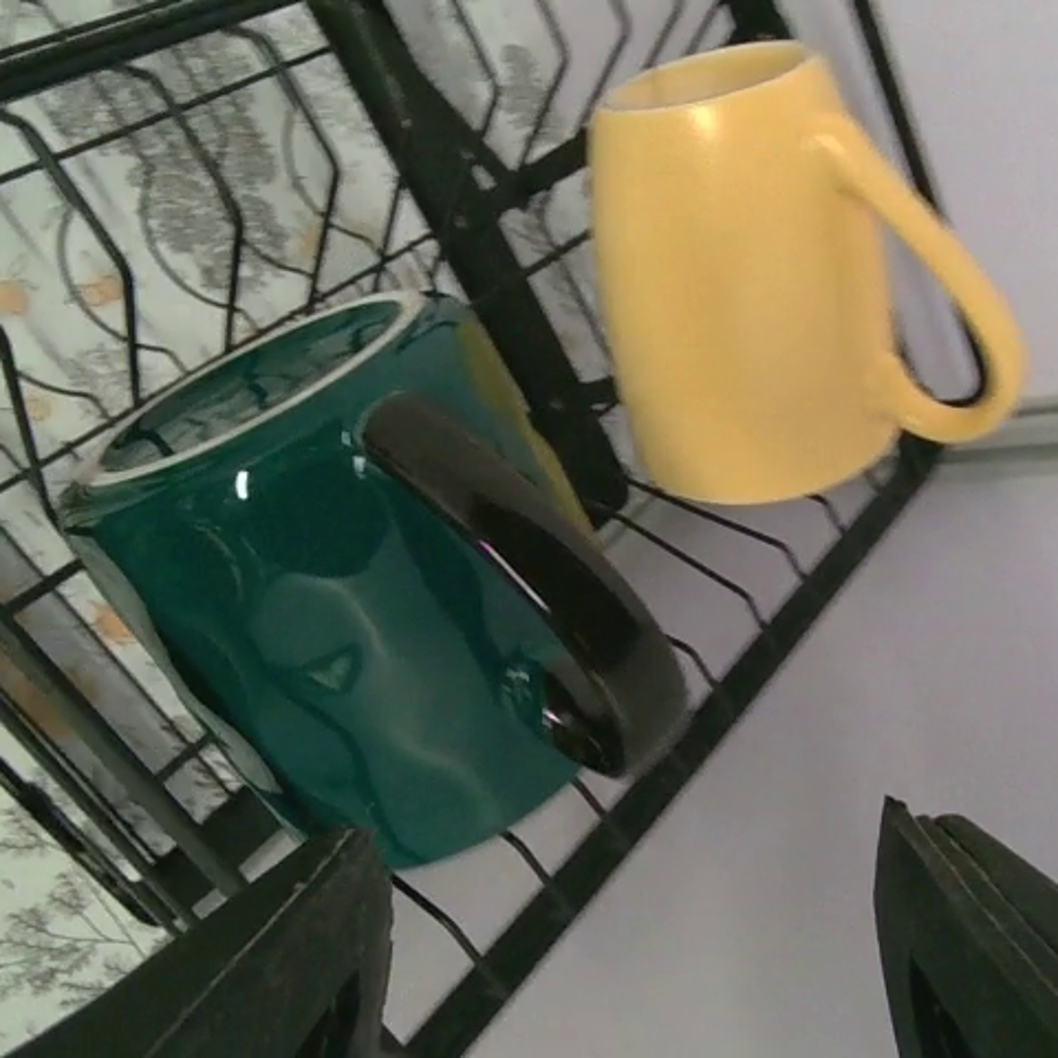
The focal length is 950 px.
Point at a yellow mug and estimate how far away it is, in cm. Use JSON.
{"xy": [743, 181], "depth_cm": 21.8}
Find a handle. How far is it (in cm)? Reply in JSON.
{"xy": [613, 688], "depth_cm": 14.3}
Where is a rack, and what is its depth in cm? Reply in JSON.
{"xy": [230, 100], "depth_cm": 40.9}
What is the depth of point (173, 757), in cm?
39.5
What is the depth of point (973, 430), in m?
0.242
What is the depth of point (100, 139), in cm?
37.6
